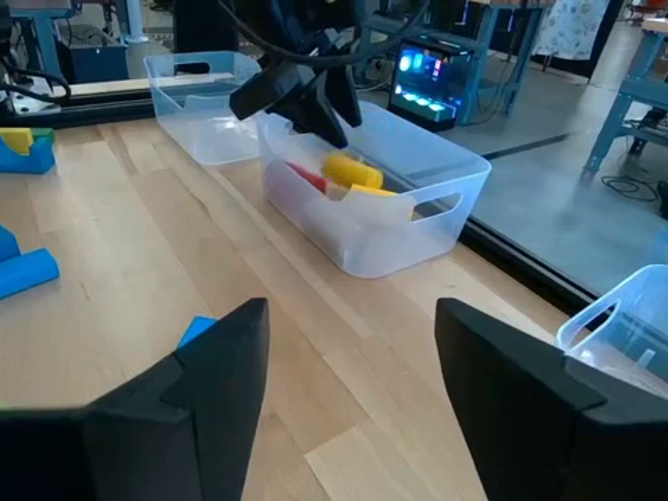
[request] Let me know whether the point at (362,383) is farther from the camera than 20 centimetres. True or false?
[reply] True
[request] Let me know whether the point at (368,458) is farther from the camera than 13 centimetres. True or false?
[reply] True
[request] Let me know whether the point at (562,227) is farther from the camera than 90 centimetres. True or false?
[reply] True
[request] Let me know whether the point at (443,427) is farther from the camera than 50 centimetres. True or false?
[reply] False
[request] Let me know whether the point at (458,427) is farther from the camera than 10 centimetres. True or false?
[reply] True
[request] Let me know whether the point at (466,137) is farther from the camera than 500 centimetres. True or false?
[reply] False
